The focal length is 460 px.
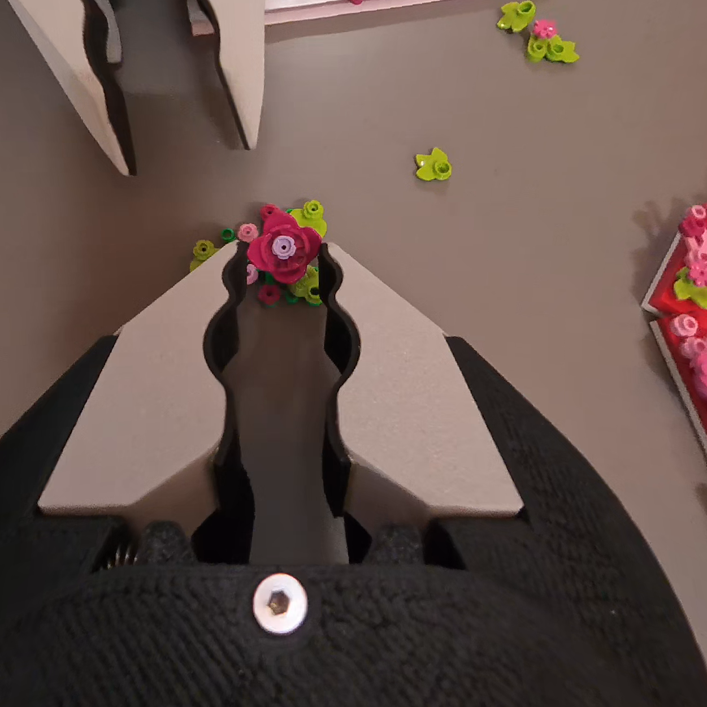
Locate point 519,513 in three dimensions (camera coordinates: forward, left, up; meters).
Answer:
(0.071, -0.022, -0.021)

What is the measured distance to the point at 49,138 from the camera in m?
0.159

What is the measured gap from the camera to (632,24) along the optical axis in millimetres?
211

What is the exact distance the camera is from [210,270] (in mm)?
111

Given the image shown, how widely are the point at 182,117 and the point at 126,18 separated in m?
0.060

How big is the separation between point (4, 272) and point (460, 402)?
0.166 meters

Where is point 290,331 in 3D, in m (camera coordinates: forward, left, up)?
(0.165, 0.024, 0.010)

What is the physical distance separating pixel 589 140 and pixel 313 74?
4.72 inches

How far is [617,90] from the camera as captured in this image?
0.667ft

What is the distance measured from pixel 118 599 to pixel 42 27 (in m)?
0.152

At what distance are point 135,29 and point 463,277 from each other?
0.179 metres

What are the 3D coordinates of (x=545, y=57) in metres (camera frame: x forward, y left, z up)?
(0.201, -0.084, 0.134)

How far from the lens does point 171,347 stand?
89 mm

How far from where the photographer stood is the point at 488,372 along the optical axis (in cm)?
9.3

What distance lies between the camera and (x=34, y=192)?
0.155 m

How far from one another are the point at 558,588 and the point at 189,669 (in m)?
0.044

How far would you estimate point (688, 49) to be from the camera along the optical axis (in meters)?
0.212

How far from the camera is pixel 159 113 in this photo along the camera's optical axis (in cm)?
16.8
